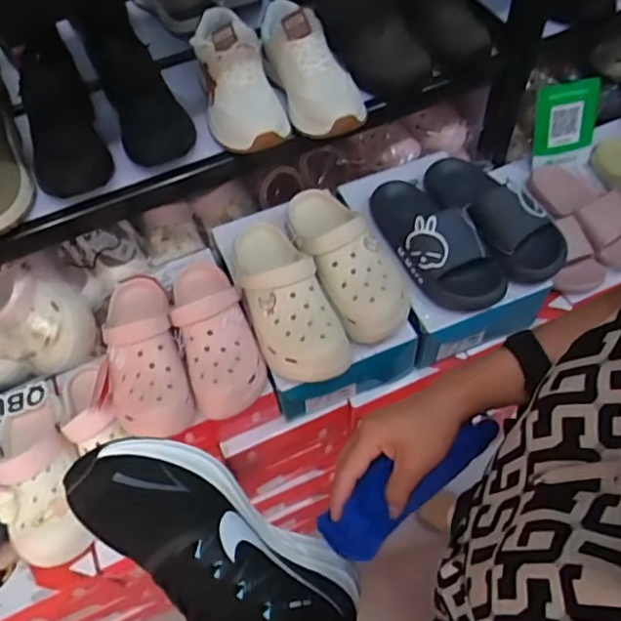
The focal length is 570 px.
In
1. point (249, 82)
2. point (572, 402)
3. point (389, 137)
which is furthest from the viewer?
point (389, 137)

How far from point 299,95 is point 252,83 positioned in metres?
0.068

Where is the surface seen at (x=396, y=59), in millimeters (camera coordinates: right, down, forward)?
(127, -368, 838)

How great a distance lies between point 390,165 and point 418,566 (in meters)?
0.898

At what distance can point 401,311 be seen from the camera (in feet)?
2.469

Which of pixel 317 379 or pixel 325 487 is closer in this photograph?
pixel 317 379

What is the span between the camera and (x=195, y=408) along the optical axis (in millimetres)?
730

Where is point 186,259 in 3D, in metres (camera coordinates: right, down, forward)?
(-0.194, -0.081, 0.900)

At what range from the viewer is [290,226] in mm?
887

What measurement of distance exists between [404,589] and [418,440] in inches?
38.64

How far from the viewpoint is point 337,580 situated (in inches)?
18.85

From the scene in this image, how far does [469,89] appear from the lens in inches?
35.85

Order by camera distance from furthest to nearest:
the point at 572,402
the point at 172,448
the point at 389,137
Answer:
1. the point at 389,137
2. the point at 172,448
3. the point at 572,402

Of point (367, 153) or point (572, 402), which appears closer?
point (572, 402)

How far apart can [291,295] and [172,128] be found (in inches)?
11.68

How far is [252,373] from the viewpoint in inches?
28.90

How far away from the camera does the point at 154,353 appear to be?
729 millimetres

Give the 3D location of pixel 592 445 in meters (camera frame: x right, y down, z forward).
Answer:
(0.153, 0.074, 0.311)

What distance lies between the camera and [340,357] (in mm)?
718

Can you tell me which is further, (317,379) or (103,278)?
(103,278)

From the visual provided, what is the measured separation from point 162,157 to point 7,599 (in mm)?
620

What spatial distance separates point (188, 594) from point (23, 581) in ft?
1.553

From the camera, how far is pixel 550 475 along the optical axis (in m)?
0.322
